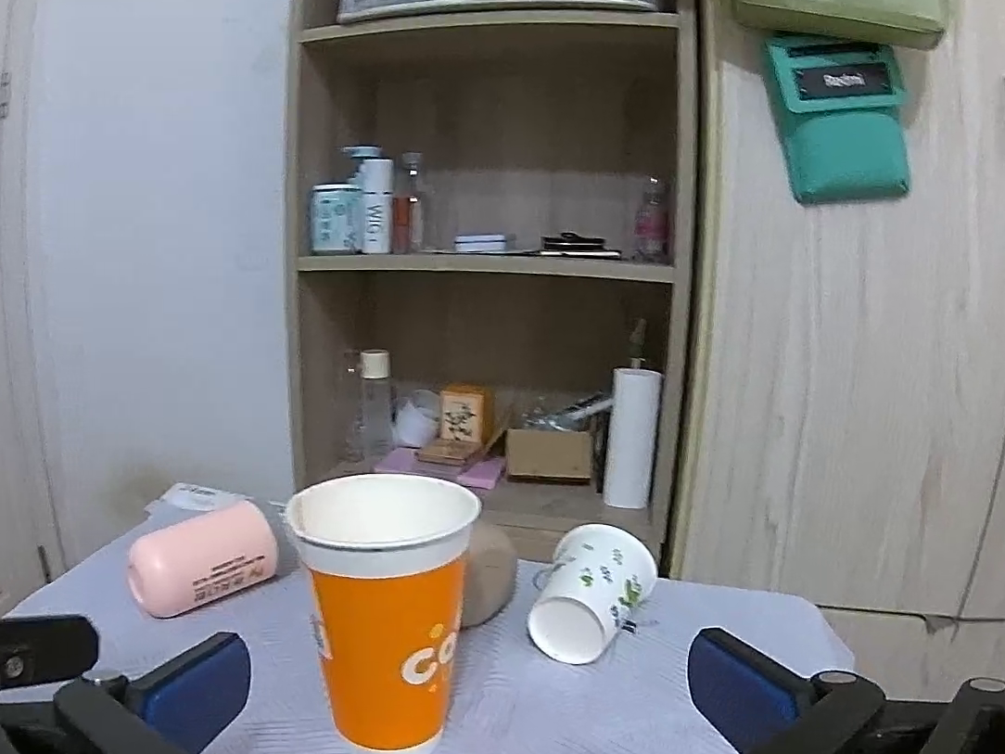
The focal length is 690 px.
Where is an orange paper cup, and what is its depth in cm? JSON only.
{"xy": [363, 565], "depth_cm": 28.4}
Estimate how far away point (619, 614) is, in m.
0.424
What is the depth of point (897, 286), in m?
0.601
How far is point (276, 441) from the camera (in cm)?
131.1
